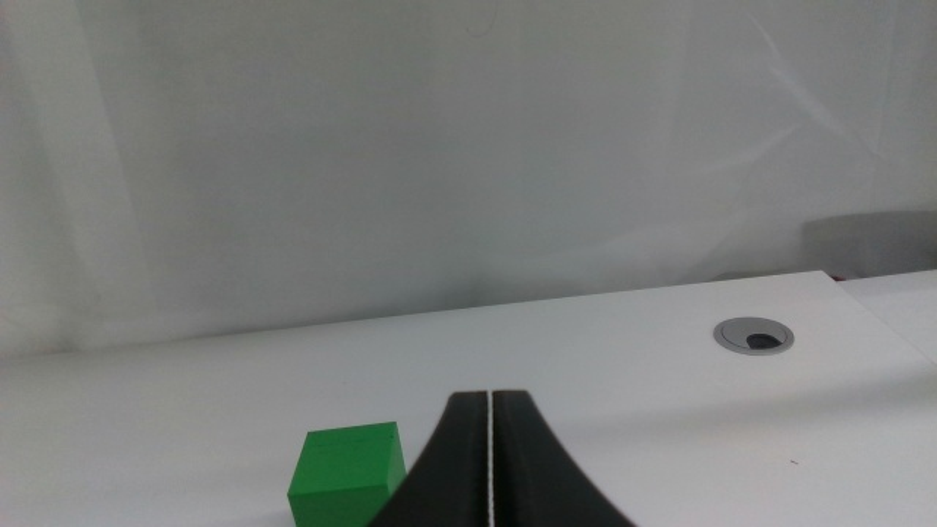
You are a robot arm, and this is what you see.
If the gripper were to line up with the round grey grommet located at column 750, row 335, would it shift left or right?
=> In this image, the round grey grommet located at column 750, row 335 sits on the gripper's right.
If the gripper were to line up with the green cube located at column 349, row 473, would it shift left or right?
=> In this image, the green cube located at column 349, row 473 sits on the gripper's left.
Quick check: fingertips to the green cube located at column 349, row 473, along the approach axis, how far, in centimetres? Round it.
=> In the pointing direction, the distance still to close between the jaws and the green cube located at column 349, row 473 is 17 cm.
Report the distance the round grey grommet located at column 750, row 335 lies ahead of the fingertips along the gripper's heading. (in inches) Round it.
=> The remaining forward travel before the fingers are even with the round grey grommet located at column 750, row 335 is 14 in.
